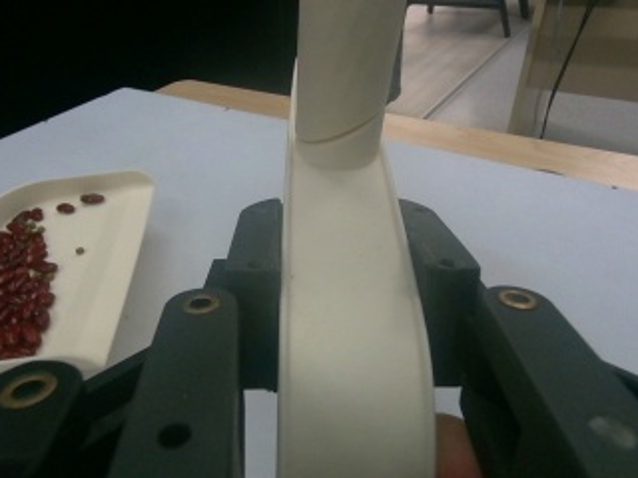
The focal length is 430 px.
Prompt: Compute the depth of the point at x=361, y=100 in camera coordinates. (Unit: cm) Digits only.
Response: 9.8

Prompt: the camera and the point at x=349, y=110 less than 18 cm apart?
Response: Yes.

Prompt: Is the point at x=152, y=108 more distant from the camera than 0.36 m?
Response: Yes.

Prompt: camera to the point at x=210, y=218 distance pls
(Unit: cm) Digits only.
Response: 34.2

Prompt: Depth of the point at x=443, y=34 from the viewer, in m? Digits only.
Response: 3.141

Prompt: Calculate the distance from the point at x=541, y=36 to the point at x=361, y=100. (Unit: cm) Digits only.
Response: 147.9

